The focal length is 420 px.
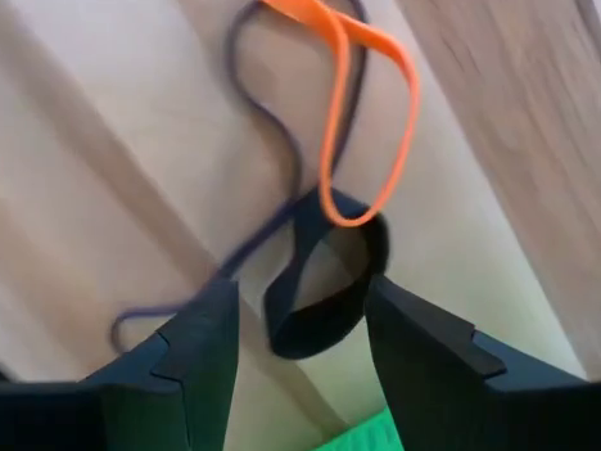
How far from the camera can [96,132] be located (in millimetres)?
120

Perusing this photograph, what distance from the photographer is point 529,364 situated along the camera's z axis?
66 mm

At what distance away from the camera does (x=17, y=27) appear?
0.356 feet

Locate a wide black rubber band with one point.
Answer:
[315, 312]

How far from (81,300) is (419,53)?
0.13 m

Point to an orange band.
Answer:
[371,108]

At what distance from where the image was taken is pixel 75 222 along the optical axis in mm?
130

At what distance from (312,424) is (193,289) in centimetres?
7.5

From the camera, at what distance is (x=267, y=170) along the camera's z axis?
12.8cm

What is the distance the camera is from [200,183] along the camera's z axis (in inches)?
5.04

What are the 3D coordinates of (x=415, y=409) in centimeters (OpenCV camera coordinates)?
(2.1, 3.4, 7.9)

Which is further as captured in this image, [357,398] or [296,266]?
[357,398]

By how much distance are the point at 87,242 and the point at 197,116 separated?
0.06 meters

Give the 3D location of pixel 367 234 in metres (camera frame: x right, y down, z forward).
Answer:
(0.022, 0.003, 0.138)

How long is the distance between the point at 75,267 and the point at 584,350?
185 mm

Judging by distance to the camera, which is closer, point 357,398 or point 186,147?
point 186,147

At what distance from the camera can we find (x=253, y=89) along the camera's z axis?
118 mm

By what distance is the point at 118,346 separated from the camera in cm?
14.8
